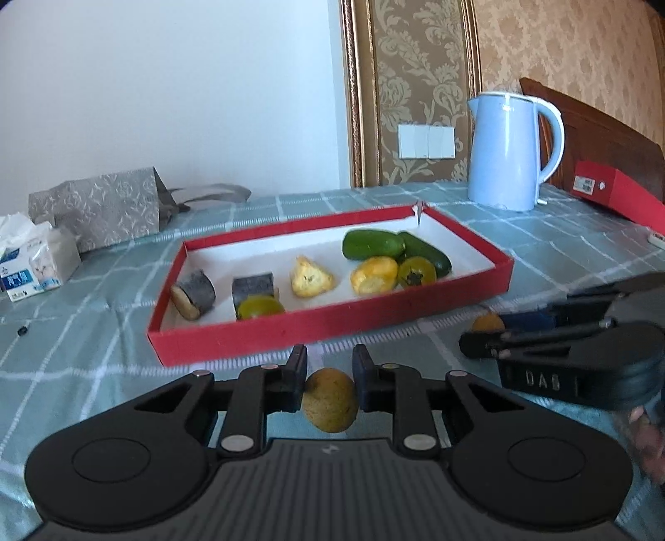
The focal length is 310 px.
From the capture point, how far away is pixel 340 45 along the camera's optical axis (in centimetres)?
60.3

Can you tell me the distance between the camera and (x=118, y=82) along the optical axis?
55.4 centimetres

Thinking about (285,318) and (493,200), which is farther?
(493,200)

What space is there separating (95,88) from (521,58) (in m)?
1.329

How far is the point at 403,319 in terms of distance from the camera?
242 mm

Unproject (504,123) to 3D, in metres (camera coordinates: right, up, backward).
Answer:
(0.330, 0.291, -0.467)

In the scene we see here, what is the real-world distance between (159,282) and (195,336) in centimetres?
17.3

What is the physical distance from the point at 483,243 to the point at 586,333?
204 millimetres

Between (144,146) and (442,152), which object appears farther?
(442,152)

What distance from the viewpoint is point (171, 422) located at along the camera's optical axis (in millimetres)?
62

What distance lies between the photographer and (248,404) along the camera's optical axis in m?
0.077

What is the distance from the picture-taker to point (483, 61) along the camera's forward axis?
71.0 centimetres

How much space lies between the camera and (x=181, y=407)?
2.78 inches

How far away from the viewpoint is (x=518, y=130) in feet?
1.518

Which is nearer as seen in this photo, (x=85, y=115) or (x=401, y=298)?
(x=401, y=298)

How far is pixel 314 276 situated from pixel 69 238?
429 millimetres

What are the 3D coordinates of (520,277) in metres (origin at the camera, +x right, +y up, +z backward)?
(0.212, 0.000, -0.299)

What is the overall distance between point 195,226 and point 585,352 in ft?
1.776

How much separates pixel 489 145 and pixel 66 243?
0.765 metres

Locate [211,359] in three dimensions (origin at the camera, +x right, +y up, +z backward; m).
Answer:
(-0.087, -0.060, -0.213)

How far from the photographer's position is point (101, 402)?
169 millimetres

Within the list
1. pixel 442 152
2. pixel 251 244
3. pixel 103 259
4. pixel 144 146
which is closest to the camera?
pixel 251 244

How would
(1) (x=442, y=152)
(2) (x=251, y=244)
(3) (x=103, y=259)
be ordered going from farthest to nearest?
1. (1) (x=442, y=152)
2. (3) (x=103, y=259)
3. (2) (x=251, y=244)
